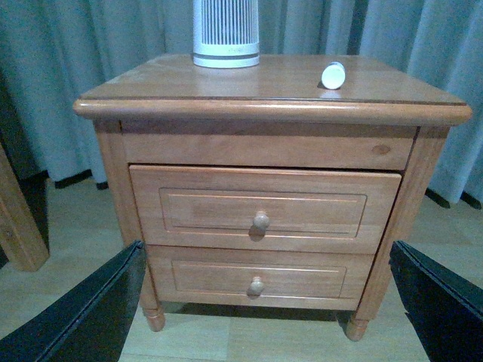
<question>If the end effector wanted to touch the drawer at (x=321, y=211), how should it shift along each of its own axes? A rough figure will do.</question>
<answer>It's 11 cm to the right, 19 cm down and 29 cm forward.</answer>
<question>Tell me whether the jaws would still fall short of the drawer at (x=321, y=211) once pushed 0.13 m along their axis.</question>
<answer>Yes</answer>
